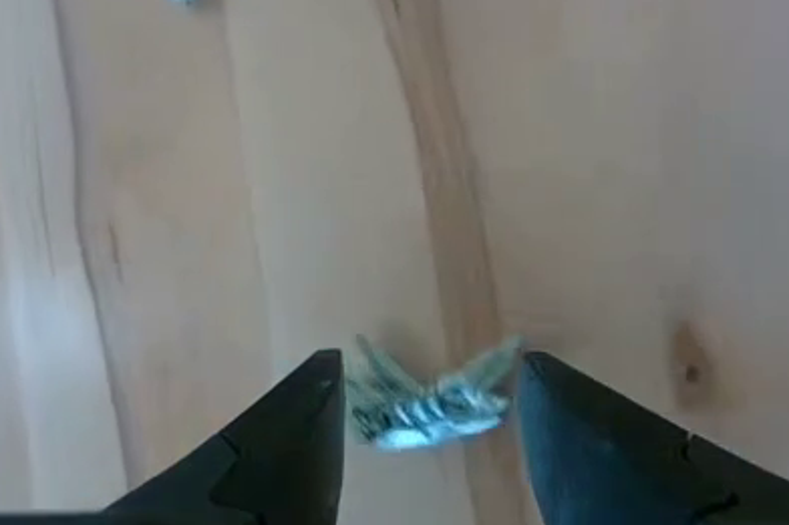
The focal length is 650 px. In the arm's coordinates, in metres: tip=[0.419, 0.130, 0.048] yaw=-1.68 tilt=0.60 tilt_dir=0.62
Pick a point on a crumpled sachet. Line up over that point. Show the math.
Crumpled sachet: pixel (425, 399)
Going straight down, the gripper lands at: (472, 370)
Offset right in the image ~ -0.009 m
Offset up in the image ~ -0.006 m
Image right, in the arm's axes = (cos(yaw), sin(yaw)) = (cos(-1.68), sin(-1.68)) = (-0.109, -0.994)
Image up, in the arm's axes = (-sin(yaw), cos(yaw)) = (0.994, -0.109)
Move = offset right * image right + offset up * image up = -0.009 * (-0.109, -0.994) + (-0.006) * (0.994, -0.109) = (-0.005, 0.010) m
Target = tip + move = (0.419, 0.130) + (-0.005, 0.010) = (0.414, 0.140) m
Distance to move = sqrt((-0.005)**2 + 0.010**2) = 0.011 m
Lined up already (within 0.02 m)? 0.011 < 0.02, so yes
